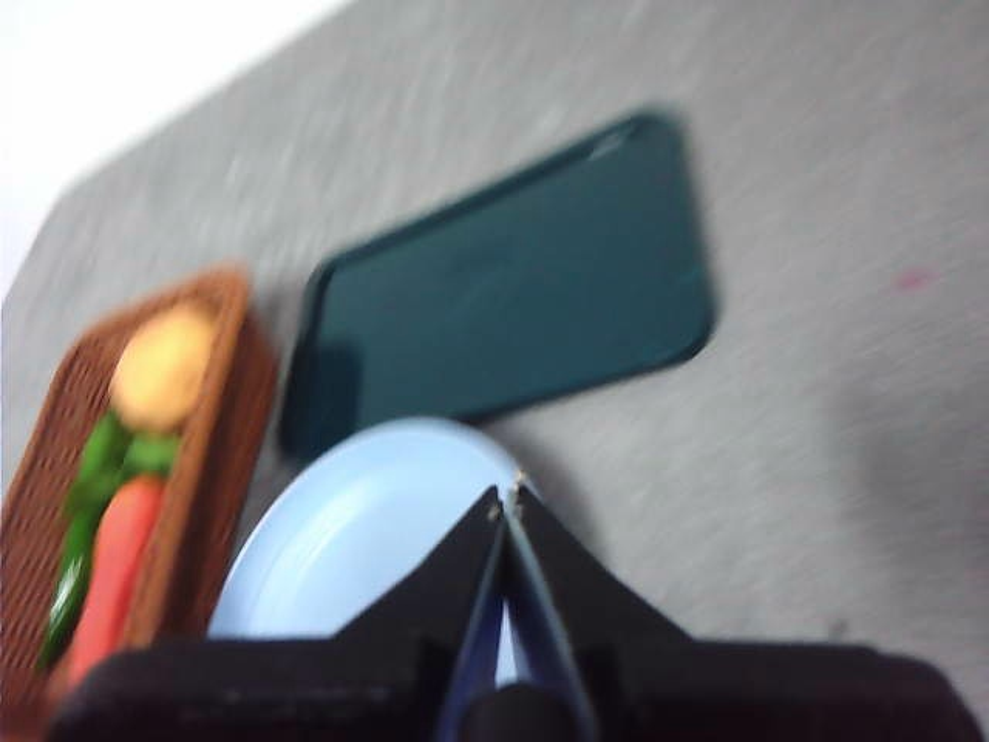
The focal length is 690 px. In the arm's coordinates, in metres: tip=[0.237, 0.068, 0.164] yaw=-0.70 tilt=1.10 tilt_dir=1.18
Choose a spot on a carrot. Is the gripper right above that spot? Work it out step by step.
Carrot: pixel (113, 575)
Where the gripper would land: (744, 699)
Error right in the picture ≈ -0.313 m
Error up in the picture ≈ 0.086 m
Picture right, in the arm's axes = (cos(yaw), sin(yaw)) = (cos(-0.70), sin(-0.70)) = (0.765, -0.644)
Picture up, in the arm's axes = (-sin(yaw), cos(yaw)) = (0.644, 0.765)
Move = error right × picture right + error up × picture up = -0.313 × (0.765, -0.644) + 0.086 × (0.644, 0.765) = (-0.184, 0.267) m
Target = tip + move = (0.237, 0.068) + (-0.184, 0.267) = (0.053, 0.335) m
Length of the move = √((-0.184)² + 0.267²) = 0.324 m
Lined up (within 0.02 m)? 0.324 ≥ 0.02, so no
